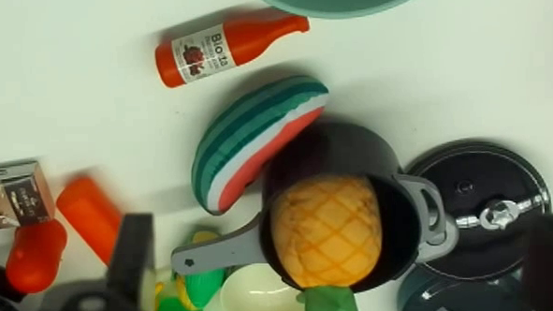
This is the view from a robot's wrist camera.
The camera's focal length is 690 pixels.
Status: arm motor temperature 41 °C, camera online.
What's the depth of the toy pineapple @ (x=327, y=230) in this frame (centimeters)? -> 49.1 centimetres.
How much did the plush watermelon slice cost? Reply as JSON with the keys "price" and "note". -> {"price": null, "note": "The photo doesn't show what it cost, so I can't tell."}
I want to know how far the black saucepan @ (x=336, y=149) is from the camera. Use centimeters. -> 50.4 centimetres.
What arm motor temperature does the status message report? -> The status message reports an arm motor temperature of 41 °C.
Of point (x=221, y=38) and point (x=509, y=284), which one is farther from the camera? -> Point (x=509, y=284).
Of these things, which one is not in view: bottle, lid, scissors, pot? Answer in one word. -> Scissors
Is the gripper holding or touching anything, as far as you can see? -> I can't see the gripper clearly holding or touching anything.
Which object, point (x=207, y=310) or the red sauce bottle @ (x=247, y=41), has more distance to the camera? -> Point (x=207, y=310).
